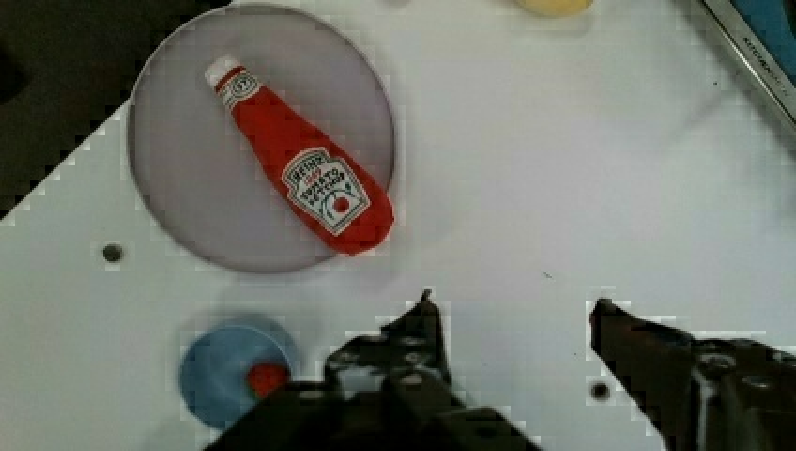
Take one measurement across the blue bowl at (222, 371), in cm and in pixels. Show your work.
True size ≈ 10.6 cm
Edges: (187, 403), (282, 328)
Size in the image = √((282 - 187)² + (403 - 328)²) = 121 px
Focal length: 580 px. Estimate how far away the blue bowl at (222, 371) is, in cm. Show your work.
Depth = focal length × true size / size in the image = 580 × 10.6 / 121 = 50.8 cm
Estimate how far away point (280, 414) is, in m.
0.097
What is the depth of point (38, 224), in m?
0.532
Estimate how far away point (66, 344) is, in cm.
54.1
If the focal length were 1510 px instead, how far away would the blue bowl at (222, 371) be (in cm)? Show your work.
Depth = focal length × true size / size in the image = 1510 × 10.6 / 121 = 132.3 cm
